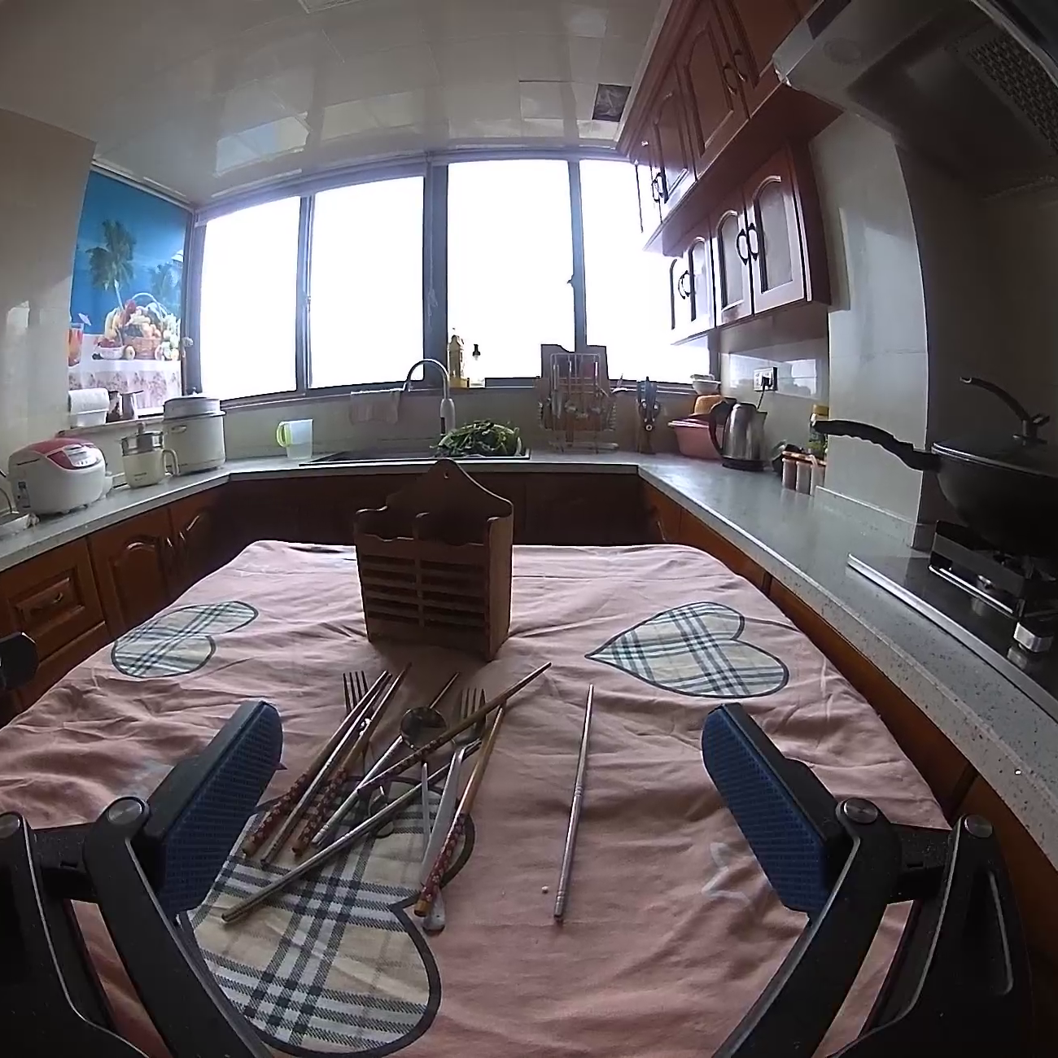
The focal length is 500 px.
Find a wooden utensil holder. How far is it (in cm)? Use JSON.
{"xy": [434, 561], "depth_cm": 47.4}
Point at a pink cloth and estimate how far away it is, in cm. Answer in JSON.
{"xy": [561, 977], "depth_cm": 17.2}
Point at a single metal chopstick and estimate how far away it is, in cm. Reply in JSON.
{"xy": [576, 801], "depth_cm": 28.7}
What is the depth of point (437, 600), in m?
0.49
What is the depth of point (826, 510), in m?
0.89
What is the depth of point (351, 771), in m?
0.32
